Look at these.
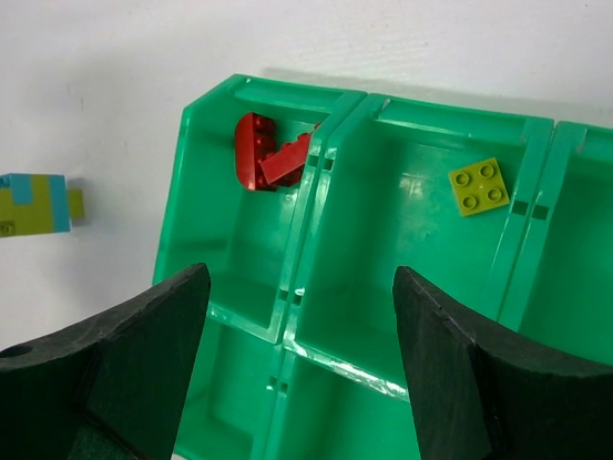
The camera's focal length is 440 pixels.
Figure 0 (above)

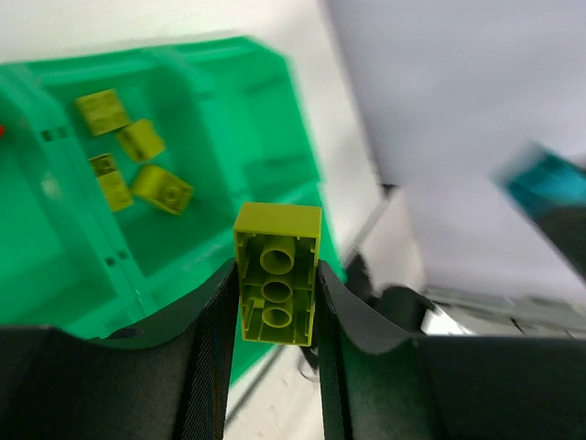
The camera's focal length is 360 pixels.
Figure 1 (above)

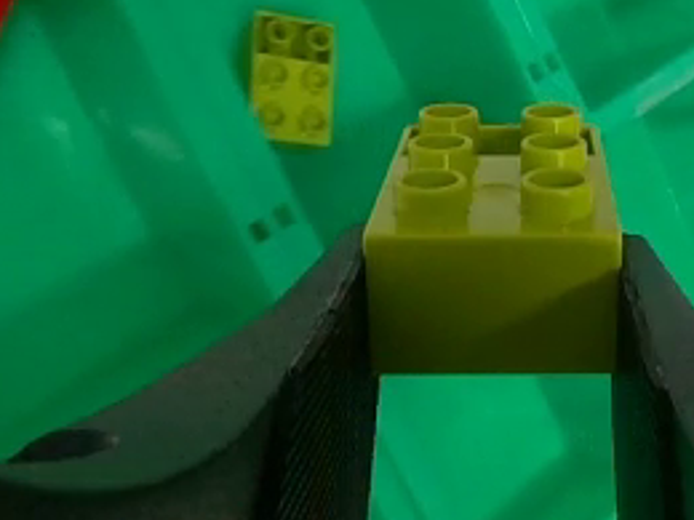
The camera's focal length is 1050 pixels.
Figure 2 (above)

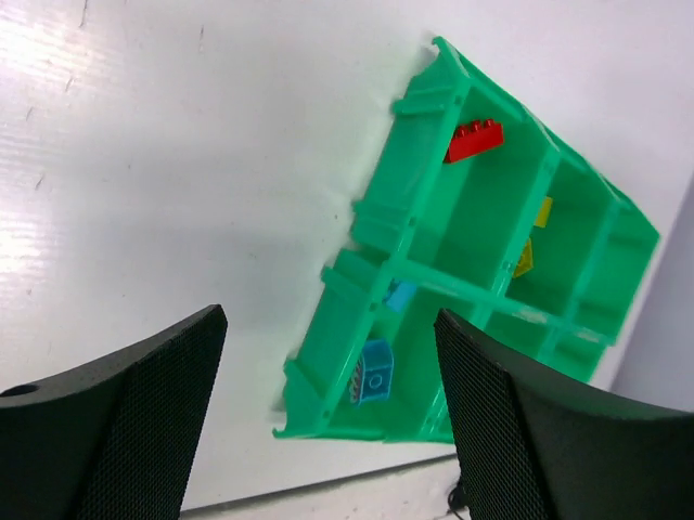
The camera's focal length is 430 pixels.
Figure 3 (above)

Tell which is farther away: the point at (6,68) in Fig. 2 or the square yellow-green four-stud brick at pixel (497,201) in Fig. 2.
point at (6,68) in Fig. 2
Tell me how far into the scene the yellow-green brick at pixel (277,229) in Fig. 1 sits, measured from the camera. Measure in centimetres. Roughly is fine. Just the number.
13
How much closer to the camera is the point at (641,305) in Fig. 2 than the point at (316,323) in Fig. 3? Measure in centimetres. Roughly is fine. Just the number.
26
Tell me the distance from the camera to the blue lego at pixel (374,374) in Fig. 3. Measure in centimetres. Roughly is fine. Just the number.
38
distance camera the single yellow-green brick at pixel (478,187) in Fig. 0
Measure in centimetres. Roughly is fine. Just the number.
28
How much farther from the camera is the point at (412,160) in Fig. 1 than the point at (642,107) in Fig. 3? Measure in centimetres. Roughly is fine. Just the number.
14
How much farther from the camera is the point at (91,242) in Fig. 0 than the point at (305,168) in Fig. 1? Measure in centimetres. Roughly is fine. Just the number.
9
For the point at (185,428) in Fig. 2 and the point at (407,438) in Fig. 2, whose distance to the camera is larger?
point at (407,438) in Fig. 2
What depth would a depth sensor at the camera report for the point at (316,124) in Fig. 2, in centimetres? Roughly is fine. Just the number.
40
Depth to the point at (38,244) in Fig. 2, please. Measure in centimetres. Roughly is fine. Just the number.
37
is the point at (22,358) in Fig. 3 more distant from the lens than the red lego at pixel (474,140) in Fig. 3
no
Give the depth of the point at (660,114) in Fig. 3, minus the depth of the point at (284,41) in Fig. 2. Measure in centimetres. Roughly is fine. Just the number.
15
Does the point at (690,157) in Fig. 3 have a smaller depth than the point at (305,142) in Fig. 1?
no
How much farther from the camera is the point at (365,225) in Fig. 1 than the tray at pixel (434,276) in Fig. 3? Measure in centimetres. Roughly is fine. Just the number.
33
